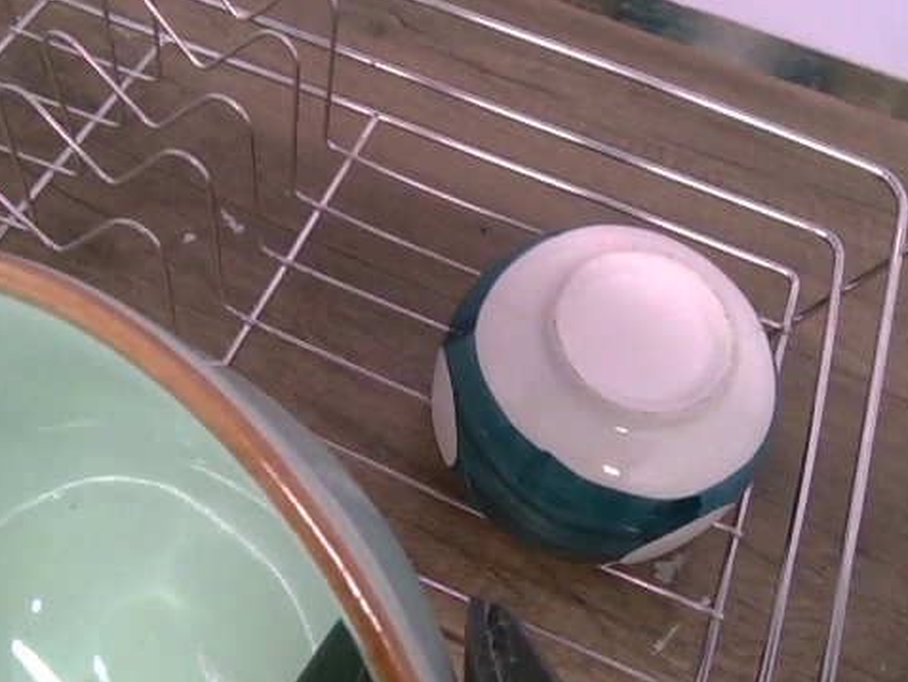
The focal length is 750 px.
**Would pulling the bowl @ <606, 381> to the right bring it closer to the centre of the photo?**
no

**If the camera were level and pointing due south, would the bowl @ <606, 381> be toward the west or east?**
west

